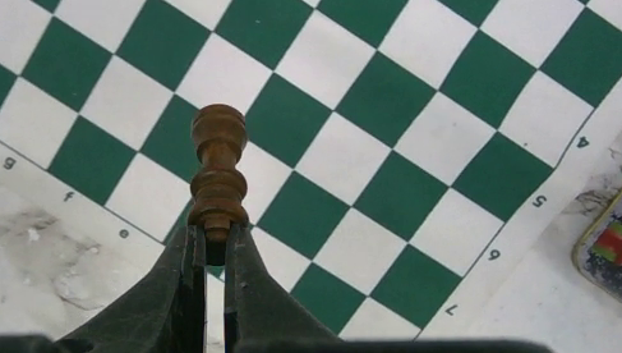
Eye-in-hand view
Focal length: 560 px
Query: Going by depth from the camera, is the spot at <454, 345> the nearer one relative to the spot at <36, 307>?
Result: Yes
Query: Quick one: depth of the spot at <174, 18>?
Result: 27.5 cm
Query: What's the camera depth reading for the spot at <560, 118>?
Result: 30.2 cm
Query: Can you measure the spot at <560, 118> to the spot at <454, 345>?
Result: 29.4 cm
Query: Depth estimate for the spot at <164, 9>, please.
Result: 27.3 cm
Query: I want to know how far the spot at <173, 278> is from the camera.
Result: 10.0 cm
Query: I'd like to know the distance between the spot at <36, 307> and the spot at <173, 278>.
Result: 24.8 cm
